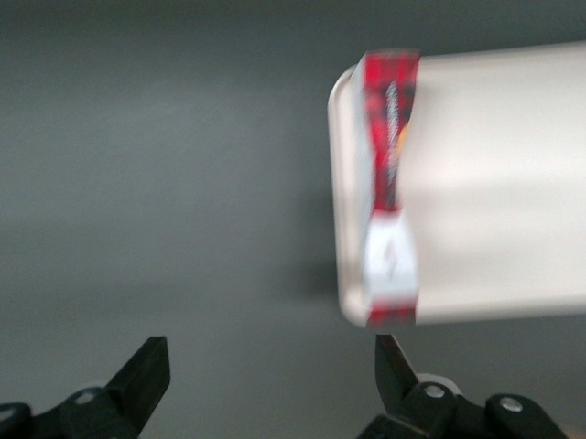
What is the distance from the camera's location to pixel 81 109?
37.1 centimetres

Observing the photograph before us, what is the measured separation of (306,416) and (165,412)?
0.579 feet

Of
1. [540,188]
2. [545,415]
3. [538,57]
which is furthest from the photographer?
[540,188]

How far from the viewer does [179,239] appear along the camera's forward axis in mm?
398

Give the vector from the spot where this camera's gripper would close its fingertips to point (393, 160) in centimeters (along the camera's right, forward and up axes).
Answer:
(10.6, 17.9, 11.4)

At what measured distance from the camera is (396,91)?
333mm

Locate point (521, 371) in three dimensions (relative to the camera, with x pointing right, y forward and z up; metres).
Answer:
(0.270, 0.422, -0.176)

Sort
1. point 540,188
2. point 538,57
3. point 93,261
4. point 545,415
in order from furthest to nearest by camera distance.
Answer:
point 93,261
point 540,188
point 538,57
point 545,415

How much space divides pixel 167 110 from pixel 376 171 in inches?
8.87

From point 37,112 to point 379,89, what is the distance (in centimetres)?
35.3

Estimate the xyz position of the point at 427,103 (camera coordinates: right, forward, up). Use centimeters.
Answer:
(13.5, 36.4, 12.4)

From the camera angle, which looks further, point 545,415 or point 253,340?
point 253,340

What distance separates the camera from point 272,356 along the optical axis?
42.4cm

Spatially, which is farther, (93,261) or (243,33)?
(93,261)

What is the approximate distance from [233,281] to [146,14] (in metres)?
0.291

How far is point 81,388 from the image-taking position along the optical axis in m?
0.436

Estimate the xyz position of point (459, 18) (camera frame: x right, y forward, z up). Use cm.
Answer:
(16.1, 34.8, 20.3)

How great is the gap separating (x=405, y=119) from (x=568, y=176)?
0.195 meters

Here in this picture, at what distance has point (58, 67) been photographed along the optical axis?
363mm

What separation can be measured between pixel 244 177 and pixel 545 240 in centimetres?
33.9

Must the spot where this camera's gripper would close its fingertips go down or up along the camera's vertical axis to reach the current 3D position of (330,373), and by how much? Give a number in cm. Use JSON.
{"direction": "down", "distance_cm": 12.8}

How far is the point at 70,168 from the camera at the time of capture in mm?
384

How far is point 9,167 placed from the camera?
38.4 cm

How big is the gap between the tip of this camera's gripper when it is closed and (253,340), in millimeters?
274

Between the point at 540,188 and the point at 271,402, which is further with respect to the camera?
the point at 271,402

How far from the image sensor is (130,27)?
13.97 inches

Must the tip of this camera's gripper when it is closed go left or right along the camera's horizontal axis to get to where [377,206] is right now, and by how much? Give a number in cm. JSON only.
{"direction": "right", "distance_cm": 9.4}
